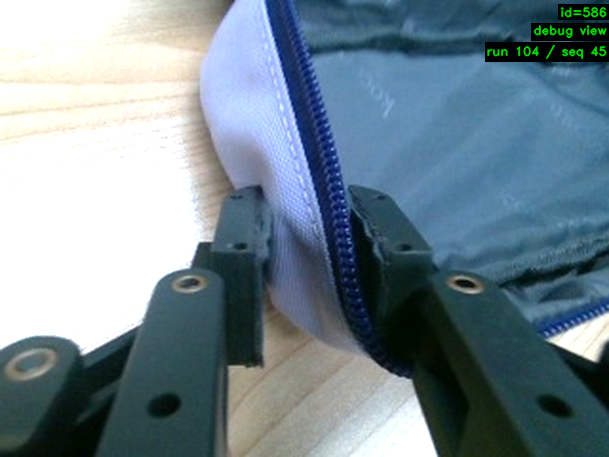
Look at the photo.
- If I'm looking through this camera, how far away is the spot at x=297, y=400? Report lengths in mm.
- Maybe 111 millimeters.
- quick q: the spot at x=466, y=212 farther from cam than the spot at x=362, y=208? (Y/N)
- Y.
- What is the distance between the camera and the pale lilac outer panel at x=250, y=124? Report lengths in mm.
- The camera is 94 millimeters from the pale lilac outer panel at x=250, y=124.
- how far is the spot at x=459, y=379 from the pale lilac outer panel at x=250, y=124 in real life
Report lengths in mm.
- 66 millimeters or so.
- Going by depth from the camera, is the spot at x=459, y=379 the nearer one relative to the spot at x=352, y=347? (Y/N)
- Y.
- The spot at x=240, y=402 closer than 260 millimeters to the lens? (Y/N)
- Y.
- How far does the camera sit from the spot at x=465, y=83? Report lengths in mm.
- It's roughly 180 millimeters from the lens.
